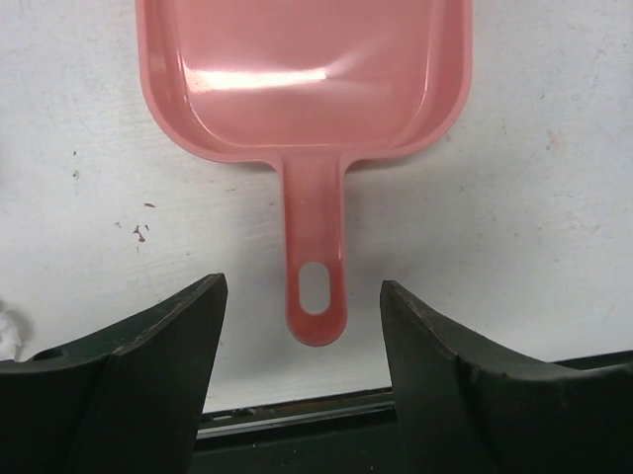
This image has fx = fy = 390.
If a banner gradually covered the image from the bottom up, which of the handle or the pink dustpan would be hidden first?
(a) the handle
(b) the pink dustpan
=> (a)
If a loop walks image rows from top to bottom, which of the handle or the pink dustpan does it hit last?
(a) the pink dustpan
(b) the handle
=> (b)
